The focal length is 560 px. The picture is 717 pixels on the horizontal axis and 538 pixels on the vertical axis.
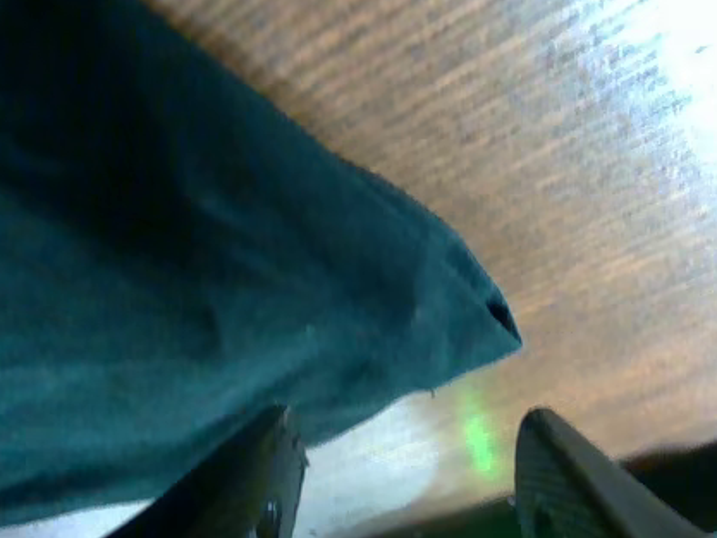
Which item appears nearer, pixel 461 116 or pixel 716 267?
pixel 461 116

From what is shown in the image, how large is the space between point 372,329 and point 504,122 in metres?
0.046

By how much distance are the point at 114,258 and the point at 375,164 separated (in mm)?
45

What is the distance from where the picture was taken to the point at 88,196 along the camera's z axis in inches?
3.31

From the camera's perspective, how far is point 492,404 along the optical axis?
0.158 metres

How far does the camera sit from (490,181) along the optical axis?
9.3 cm

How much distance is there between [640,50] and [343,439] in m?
0.130

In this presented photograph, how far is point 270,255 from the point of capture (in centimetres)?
9.4

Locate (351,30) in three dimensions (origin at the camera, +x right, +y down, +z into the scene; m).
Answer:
(-0.001, -0.031, 0.073)

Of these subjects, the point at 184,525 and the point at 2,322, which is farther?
the point at 2,322

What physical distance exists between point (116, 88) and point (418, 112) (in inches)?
1.59

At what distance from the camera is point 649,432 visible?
0.602ft

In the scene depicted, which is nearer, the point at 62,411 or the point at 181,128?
the point at 181,128

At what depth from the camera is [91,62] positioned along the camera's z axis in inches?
2.76

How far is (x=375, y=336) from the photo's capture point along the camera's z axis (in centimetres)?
11.0

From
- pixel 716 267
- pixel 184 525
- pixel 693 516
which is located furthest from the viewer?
pixel 693 516

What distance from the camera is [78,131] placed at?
0.252 ft

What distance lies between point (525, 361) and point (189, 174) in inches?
3.81

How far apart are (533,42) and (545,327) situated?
0.074 meters

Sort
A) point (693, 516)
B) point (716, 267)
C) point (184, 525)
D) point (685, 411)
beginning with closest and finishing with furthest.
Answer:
point (184, 525)
point (716, 267)
point (685, 411)
point (693, 516)

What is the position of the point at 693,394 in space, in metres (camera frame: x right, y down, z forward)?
(0.104, 0.039, 0.163)

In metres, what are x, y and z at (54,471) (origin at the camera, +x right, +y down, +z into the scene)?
(-0.077, 0.052, 0.147)

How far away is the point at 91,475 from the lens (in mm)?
151
